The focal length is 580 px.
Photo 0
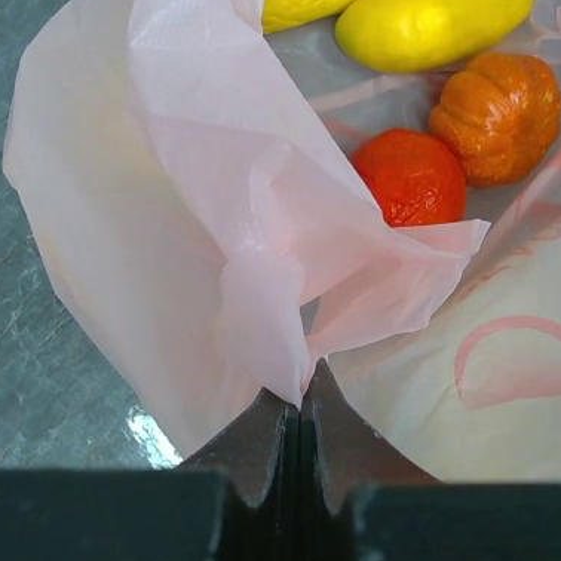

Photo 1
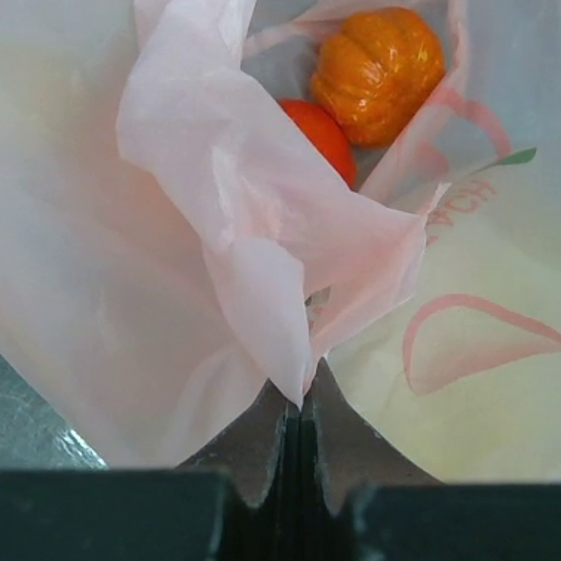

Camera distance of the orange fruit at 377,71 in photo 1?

Its depth is about 0.314 m.

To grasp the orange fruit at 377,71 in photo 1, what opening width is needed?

I'd say 0.073 m.

